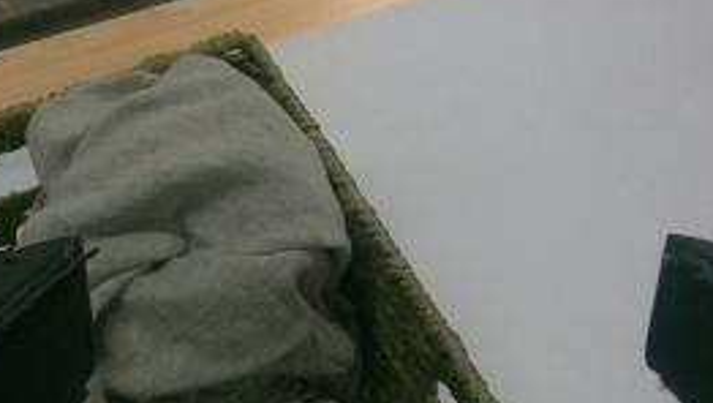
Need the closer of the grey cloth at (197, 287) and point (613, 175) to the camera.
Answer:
The grey cloth at (197, 287) is closer to the camera.
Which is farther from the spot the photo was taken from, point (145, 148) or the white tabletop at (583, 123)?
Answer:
I'd go with the white tabletop at (583, 123).
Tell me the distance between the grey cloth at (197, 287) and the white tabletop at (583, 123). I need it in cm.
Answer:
It's about 31.0 centimetres.
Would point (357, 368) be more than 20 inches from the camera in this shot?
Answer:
no
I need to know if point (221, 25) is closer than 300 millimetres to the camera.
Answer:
no
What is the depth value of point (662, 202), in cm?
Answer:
Point (662, 202) sits about 36.5 centimetres away.
